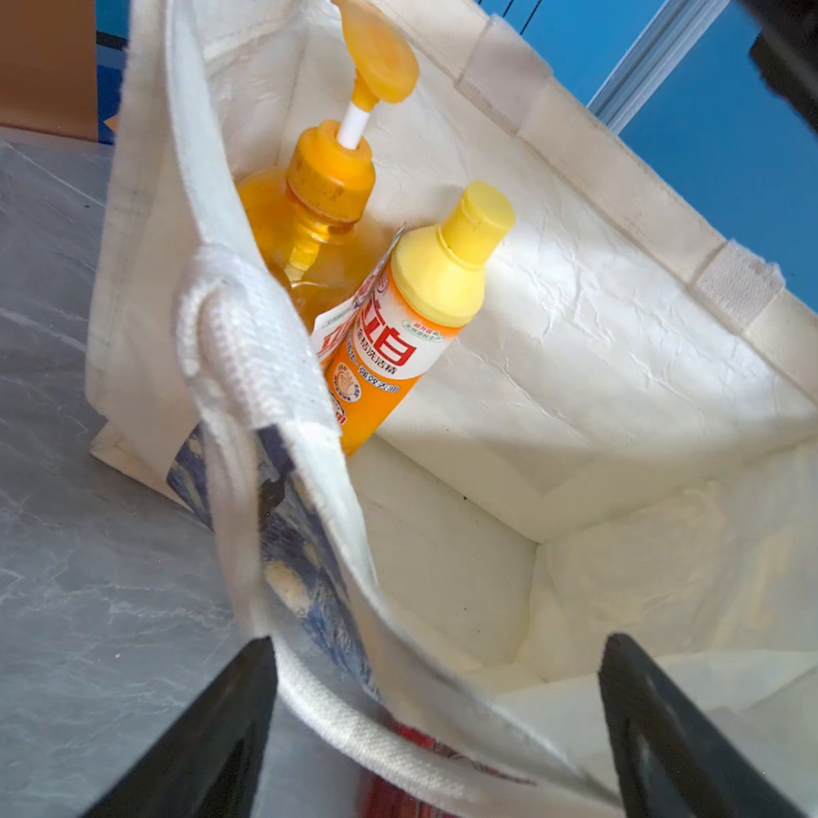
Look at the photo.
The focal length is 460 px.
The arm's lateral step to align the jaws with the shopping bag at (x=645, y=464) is 14.3 centimetres right.
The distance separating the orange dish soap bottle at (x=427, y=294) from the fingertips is 17.1 centimetres.
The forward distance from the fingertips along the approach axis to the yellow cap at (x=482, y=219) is 15.7 centimetres.
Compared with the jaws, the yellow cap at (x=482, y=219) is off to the right.
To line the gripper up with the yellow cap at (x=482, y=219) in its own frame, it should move 1.7 centimetres right and 6.3 centimetres up.
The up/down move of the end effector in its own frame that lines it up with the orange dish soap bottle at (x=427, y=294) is 2.9 centimetres up.
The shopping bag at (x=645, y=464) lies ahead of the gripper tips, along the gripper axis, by 20.7 centimetres.
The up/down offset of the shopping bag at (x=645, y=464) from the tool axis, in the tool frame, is 9.5 centimetres down.
